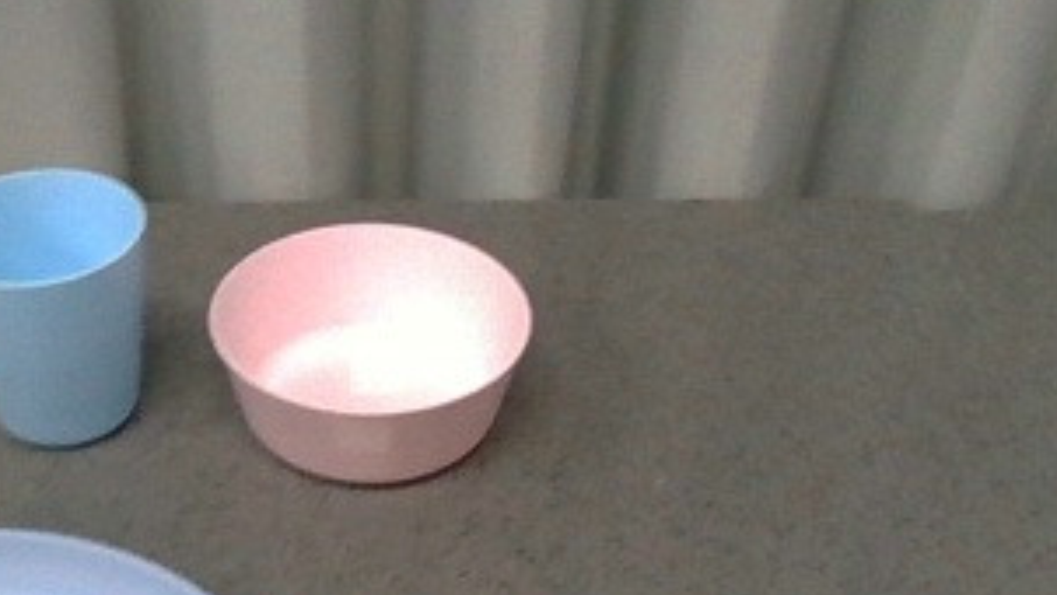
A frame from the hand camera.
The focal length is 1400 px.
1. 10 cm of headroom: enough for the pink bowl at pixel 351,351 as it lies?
yep
